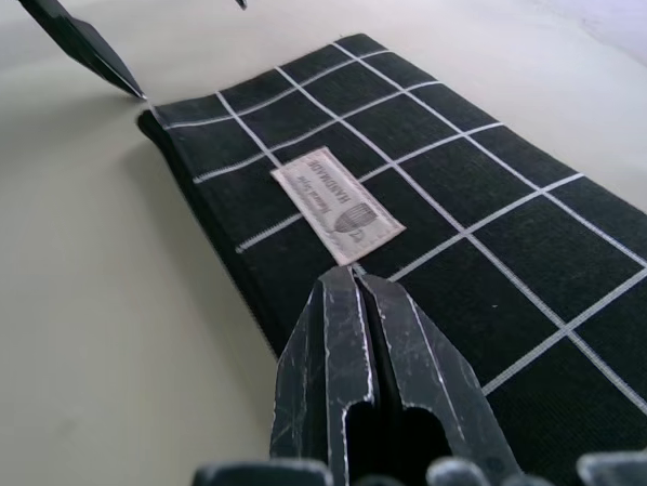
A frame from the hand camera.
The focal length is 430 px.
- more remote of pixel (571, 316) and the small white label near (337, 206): small white label near (337, 206)
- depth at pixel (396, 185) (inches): 5.6
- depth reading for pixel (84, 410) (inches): 5.5
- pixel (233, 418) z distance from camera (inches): 5.2
